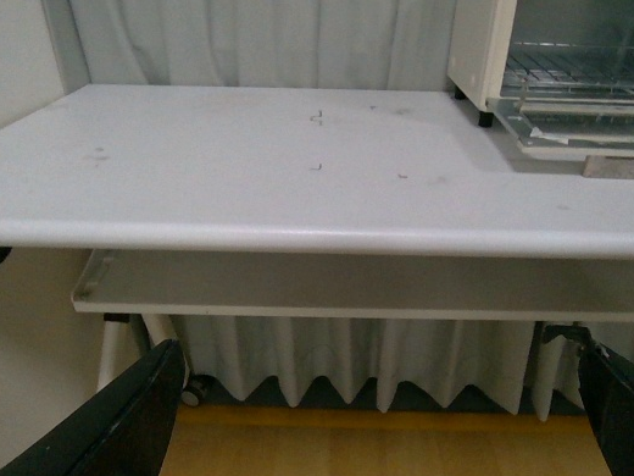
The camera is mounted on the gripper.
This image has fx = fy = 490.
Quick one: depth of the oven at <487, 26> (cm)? It's about 57.2 cm away.
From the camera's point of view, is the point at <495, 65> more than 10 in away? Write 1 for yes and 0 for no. 1
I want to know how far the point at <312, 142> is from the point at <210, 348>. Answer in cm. Close to 53.6 cm.
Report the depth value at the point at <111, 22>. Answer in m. Around 0.745 m.
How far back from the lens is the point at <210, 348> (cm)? It's 96.6 cm away.
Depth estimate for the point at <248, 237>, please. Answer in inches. 16.7 in, roughly.
